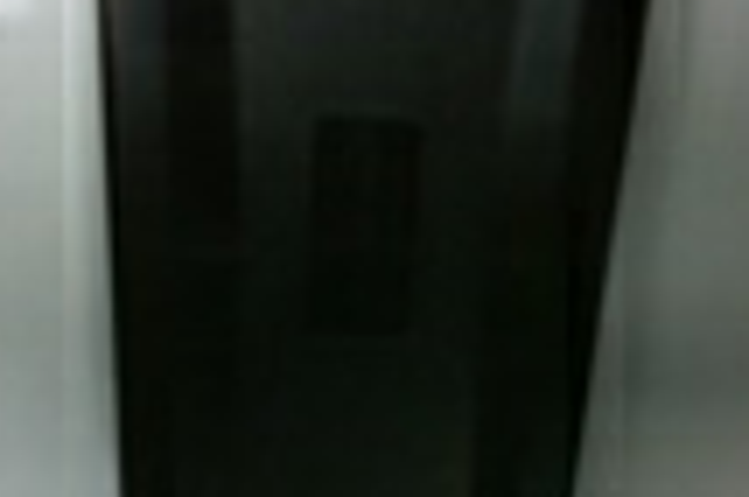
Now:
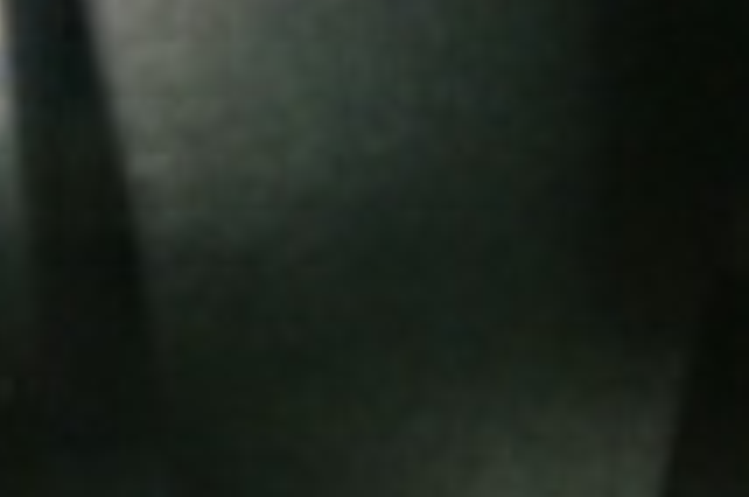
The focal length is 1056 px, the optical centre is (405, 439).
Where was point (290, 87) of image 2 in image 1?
out of view
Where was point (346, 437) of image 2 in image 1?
out of view
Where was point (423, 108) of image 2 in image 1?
out of view
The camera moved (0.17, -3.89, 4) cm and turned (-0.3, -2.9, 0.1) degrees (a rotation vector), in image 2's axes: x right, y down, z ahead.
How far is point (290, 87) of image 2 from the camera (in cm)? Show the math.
In image 1: out of view, so can't triangulate
Depth ≈ 4.6 cm
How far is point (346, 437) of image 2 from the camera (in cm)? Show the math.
In image 1: out of view, so can't triangulate
Depth ≈ 5.3 cm
